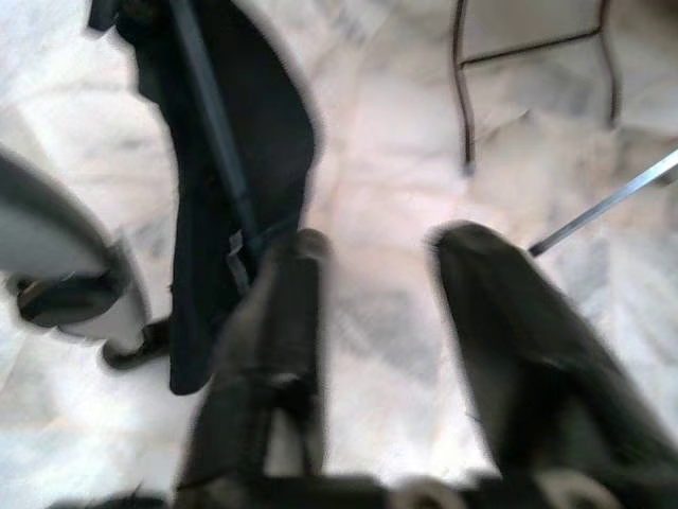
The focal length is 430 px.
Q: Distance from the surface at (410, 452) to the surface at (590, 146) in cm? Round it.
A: 83 cm
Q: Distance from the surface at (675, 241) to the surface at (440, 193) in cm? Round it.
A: 53 cm
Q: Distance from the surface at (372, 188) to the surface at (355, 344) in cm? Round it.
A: 34 cm
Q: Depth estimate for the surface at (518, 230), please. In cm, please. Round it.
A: 90 cm
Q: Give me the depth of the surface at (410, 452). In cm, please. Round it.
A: 71 cm
